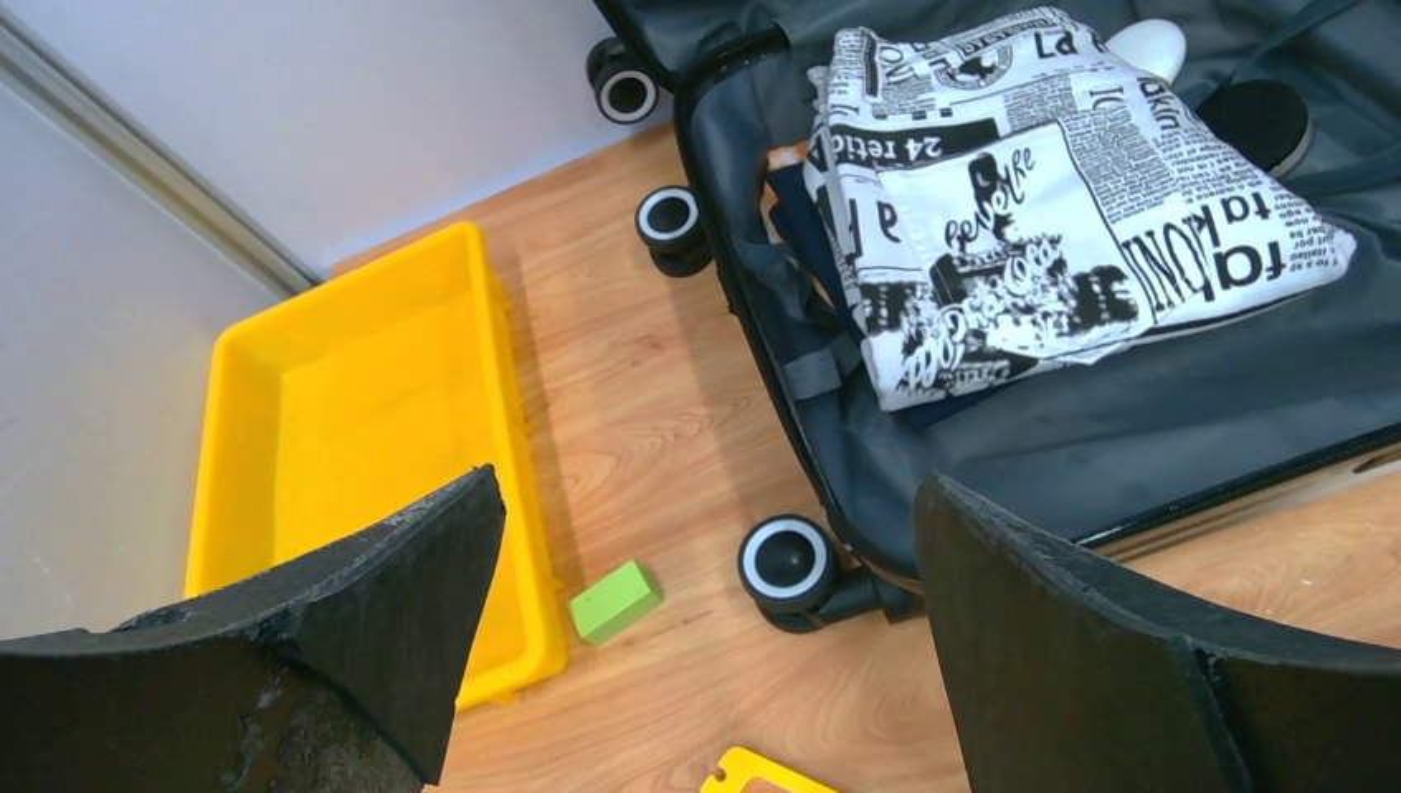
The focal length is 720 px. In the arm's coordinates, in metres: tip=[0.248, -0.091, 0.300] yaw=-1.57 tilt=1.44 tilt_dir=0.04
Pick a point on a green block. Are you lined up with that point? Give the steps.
Green block: pixel (613, 602)
Where the gripper would land if lowered vertically: (860, 700)
Offset right in the picture ≈ -0.136 m
Offset up in the picture ≈ 0.056 m
Picture right, in the arm's axes = (cos(yaw), sin(yaw)) = (cos(-1.57), sin(-1.57)) = (0.001, -1.000)
Picture up, in the arm's axes = (-sin(yaw), cos(yaw)) = (1.000, 0.001)
Move = offset right × picture right + offset up × picture up = -0.136 × (0.001, -1.000) + 0.056 × (1.000, 0.001) = (0.056, 0.136) m
New position = tip + move = (0.248, -0.091) + (0.056, 0.136) = (0.304, 0.045) m
Length of the move = √(0.056² + 0.136²) = 0.147 m
Lined up (within 0.02 m)? 0.147 ≥ 0.02, so no
